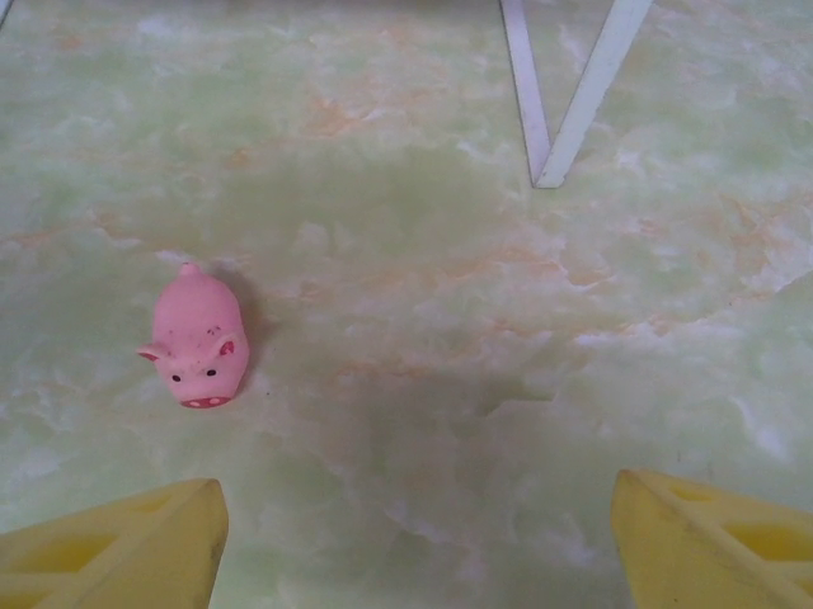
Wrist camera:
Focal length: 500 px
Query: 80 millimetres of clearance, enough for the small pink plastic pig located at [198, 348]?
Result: yes
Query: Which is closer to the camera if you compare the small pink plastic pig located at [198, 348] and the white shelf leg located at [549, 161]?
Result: It looks like the small pink plastic pig is nearer.
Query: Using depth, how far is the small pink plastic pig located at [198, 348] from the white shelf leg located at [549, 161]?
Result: Approximately 15.9 centimetres.
